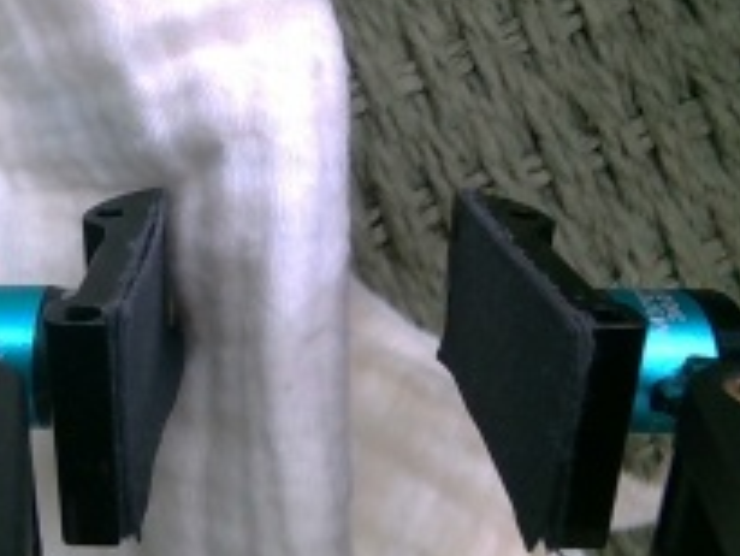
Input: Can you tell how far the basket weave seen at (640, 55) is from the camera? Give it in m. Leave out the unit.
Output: 0.144
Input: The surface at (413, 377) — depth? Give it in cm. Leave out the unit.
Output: 12.9
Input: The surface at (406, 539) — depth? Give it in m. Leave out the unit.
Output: 0.132
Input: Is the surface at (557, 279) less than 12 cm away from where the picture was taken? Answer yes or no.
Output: yes
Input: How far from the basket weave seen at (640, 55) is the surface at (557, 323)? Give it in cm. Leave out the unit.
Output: 8.3
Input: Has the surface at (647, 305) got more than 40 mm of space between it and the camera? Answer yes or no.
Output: yes
